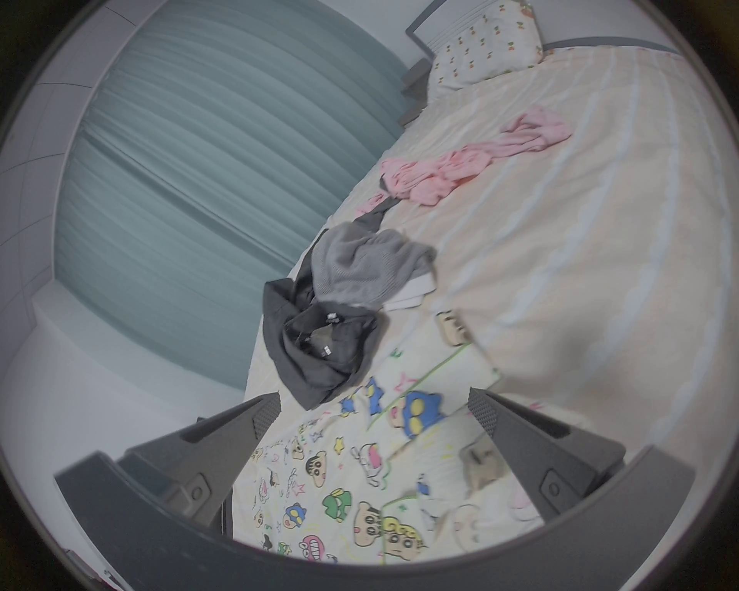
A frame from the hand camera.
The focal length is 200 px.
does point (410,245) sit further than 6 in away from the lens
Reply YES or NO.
YES.
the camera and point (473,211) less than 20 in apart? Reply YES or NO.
YES.
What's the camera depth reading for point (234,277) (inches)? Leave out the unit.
54.2
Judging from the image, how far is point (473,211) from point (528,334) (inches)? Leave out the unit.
7.7
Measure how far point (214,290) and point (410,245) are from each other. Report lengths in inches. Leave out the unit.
67.5
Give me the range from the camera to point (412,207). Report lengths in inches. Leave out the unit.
15.5
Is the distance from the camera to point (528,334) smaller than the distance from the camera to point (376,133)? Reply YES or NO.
YES.
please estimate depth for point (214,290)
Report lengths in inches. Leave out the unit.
54.2
